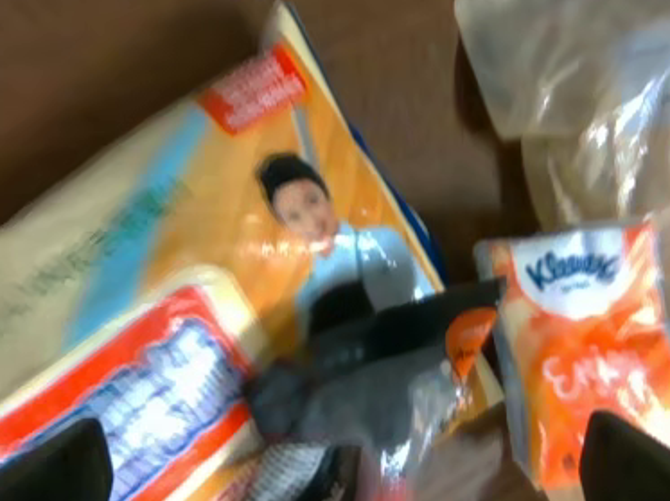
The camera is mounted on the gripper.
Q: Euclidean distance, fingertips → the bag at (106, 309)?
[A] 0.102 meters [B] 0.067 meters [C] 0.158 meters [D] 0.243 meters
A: [B]
